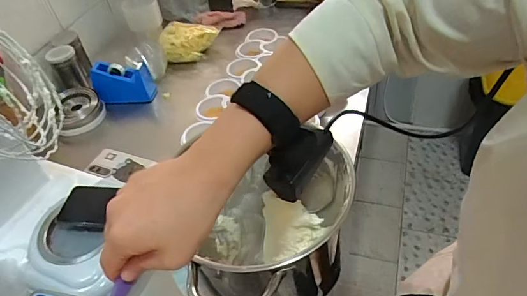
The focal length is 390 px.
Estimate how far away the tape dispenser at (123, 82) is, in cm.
94.9
